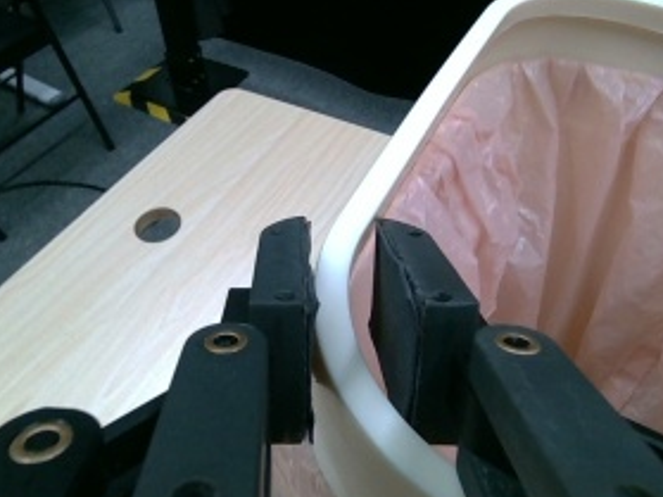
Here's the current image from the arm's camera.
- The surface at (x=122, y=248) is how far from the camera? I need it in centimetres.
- Estimated at 52 cm.
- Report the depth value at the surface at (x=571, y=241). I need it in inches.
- It's about 8 in away.
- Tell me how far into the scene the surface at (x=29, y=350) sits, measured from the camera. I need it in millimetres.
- It's about 439 mm away.
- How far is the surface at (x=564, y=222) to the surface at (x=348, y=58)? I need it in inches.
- Estimated: 55 in.
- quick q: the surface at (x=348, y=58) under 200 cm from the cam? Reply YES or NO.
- YES.
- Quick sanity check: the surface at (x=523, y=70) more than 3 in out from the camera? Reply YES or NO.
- YES.
